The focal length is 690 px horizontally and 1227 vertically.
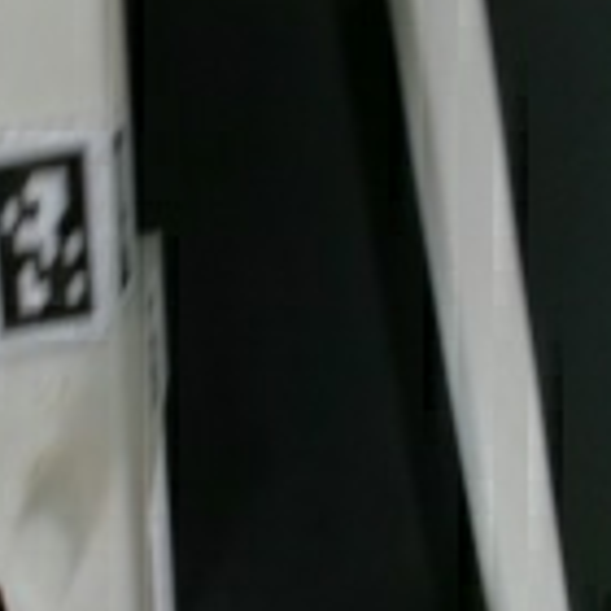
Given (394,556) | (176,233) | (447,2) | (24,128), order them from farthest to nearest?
(394,556)
(176,233)
(447,2)
(24,128)

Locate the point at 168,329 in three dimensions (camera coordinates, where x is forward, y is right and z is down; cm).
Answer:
(24.2, -4.9, 0.5)

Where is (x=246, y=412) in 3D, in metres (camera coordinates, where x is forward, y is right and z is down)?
(0.254, -0.022, 0.022)

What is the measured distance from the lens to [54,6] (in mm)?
146

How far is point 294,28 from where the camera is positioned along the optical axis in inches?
9.43

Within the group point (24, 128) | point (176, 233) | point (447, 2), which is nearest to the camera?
point (24, 128)

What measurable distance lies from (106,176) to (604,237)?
0.628ft

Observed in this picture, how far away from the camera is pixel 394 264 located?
0.836 feet

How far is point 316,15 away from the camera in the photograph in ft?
0.787

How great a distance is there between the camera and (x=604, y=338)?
0.269 meters

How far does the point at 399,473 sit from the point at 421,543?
0.73 inches

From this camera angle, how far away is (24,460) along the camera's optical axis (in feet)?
0.505

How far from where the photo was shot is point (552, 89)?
0.255 meters

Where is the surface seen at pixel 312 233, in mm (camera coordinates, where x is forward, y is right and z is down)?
(249, 2, -15)

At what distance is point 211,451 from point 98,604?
9.8cm

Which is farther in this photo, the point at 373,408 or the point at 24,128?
the point at 373,408

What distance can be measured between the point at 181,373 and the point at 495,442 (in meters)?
0.110

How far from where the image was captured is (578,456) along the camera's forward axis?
0.275 metres

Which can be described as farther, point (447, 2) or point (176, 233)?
point (176, 233)

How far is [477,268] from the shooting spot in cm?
23.0

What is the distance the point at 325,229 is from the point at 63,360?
0.383 ft

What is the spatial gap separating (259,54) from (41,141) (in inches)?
4.09
